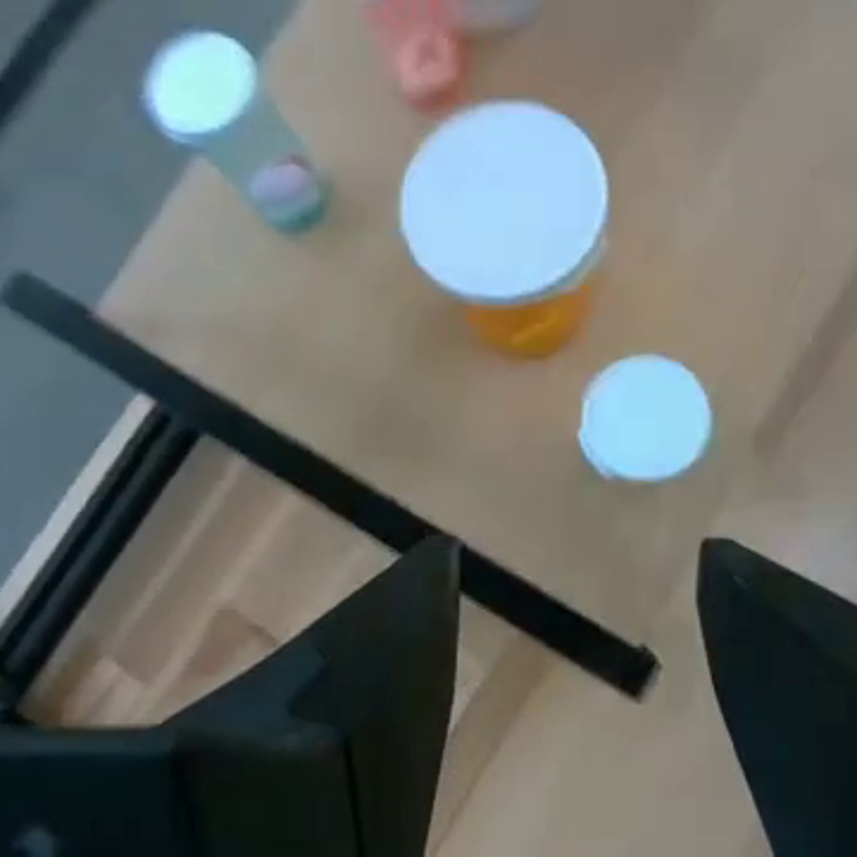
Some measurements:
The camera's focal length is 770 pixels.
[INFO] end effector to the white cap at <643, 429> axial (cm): 5
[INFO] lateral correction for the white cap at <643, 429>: right
